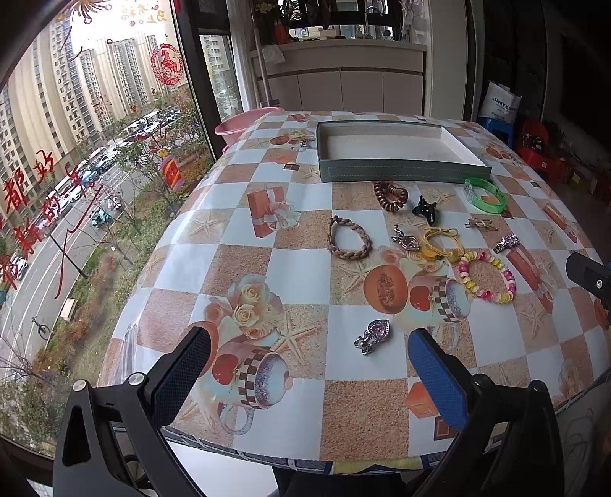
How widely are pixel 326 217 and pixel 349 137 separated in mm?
278

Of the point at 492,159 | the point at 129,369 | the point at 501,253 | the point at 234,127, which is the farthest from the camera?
the point at 234,127

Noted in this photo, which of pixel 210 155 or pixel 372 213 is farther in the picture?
pixel 210 155

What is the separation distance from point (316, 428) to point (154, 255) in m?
0.271

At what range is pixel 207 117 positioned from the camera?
1064 millimetres

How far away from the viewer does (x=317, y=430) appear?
5.30 inches

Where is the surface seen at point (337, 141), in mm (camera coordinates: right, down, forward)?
(59, -243, 434)

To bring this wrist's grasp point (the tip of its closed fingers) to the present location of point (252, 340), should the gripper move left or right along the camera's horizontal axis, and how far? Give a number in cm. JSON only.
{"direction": "left", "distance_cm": 4.6}

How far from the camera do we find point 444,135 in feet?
1.351

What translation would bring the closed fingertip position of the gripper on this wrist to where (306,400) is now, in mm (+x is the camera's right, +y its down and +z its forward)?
(-1, 66, 20)

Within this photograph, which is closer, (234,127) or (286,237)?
(286,237)

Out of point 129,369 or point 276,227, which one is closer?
point 129,369

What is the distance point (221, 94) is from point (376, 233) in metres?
1.534

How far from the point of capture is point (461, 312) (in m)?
0.177

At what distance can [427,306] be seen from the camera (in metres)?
0.188

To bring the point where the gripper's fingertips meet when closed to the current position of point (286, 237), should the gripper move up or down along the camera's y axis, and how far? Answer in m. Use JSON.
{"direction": "up", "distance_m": 0.061}

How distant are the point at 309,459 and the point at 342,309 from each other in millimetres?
126

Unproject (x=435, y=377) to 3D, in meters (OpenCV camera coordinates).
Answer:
(0.050, 0.046, 0.075)

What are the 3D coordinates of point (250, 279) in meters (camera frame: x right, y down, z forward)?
(-0.056, 0.017, 0.226)

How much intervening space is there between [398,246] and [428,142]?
345 mm

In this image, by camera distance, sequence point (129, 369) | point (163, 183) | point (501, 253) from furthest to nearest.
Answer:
point (163, 183) → point (501, 253) → point (129, 369)

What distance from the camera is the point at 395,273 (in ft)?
0.706

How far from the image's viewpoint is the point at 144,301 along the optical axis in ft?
0.687

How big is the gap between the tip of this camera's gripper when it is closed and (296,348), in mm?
61

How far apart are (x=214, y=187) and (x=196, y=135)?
1036mm

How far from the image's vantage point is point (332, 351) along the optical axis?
0.574 feet

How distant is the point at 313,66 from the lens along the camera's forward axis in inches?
45.90
